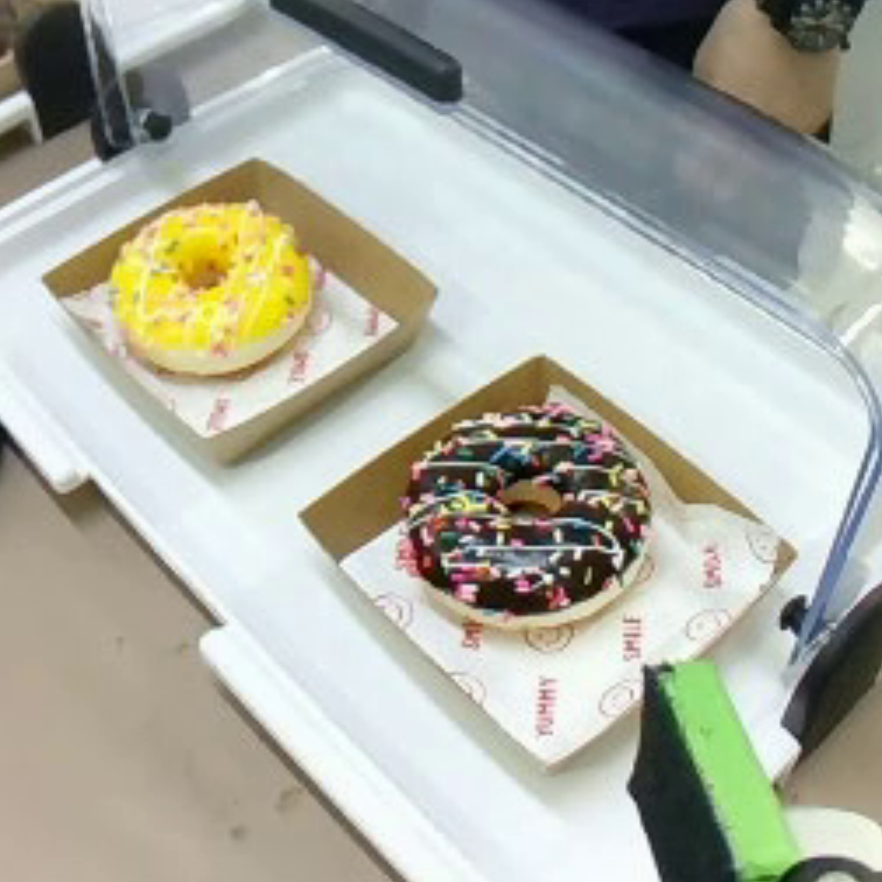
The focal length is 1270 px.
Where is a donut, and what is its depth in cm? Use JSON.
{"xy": [530, 502], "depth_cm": 45.9}
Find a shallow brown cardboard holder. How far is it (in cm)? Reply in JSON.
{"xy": [351, 257], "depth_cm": 59.6}
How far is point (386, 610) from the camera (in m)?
0.46
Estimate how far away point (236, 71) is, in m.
0.71
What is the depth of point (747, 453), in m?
0.52
